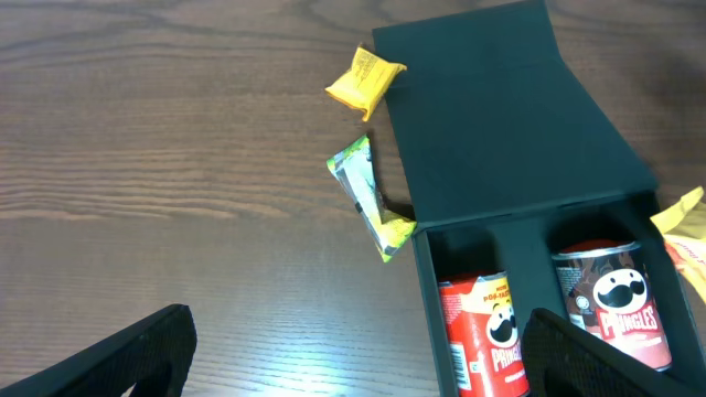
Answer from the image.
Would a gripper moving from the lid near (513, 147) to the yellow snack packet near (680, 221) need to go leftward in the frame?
No.
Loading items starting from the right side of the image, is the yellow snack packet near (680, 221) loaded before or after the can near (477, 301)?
Before.
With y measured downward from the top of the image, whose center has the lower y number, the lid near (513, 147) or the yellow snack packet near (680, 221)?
The lid.
